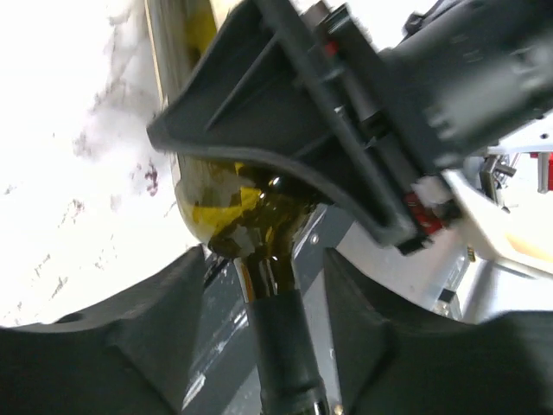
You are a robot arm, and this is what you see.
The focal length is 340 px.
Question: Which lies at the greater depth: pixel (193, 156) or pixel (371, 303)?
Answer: Pixel (193, 156).

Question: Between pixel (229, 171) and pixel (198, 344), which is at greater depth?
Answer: Pixel (198, 344).

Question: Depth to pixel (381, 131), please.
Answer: 127mm.

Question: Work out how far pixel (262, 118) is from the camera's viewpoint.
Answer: 129mm.

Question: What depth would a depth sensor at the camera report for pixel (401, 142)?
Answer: 121mm.

